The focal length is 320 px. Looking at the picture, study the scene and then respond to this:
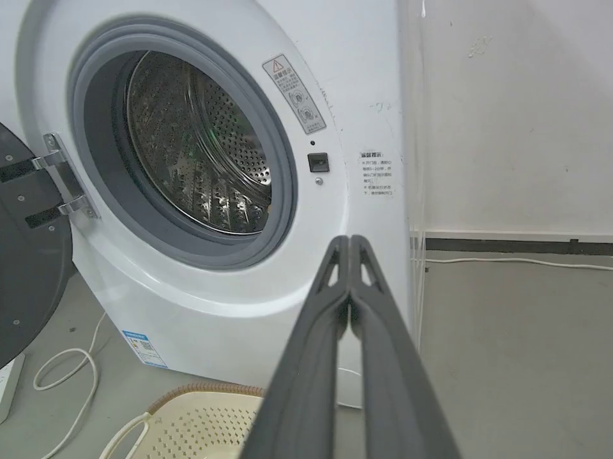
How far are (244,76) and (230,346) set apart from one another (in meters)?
0.452

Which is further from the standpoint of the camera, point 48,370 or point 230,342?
point 48,370

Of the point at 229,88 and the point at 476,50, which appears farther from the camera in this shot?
the point at 476,50

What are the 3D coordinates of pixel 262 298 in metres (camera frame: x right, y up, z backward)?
(-0.068, -0.109, -0.503)

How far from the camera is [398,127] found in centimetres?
27.9

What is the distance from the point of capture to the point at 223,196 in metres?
0.571

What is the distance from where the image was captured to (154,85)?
1.563ft

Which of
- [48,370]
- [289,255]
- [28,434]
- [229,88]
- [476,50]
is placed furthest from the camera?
[48,370]

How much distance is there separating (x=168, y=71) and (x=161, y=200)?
8.78 inches

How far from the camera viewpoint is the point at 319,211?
381 mm

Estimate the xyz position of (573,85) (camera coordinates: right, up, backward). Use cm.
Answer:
(57.5, 31.2, -59.5)

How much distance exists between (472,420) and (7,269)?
2.525 ft

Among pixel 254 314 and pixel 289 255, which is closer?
pixel 289 255

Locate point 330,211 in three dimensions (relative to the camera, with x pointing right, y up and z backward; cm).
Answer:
(2.9, 2.2, -37.4)

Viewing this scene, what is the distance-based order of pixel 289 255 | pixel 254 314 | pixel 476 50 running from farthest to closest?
pixel 476 50
pixel 254 314
pixel 289 255

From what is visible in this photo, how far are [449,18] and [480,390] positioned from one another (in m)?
0.762

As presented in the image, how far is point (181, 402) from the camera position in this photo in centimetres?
52.5

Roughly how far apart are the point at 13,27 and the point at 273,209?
38.1 centimetres

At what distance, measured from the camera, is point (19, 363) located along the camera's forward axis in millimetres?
850

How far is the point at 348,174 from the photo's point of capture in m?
0.322

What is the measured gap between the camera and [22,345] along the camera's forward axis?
1.697 feet

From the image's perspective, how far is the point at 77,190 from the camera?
0.525m

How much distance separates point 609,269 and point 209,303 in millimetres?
942
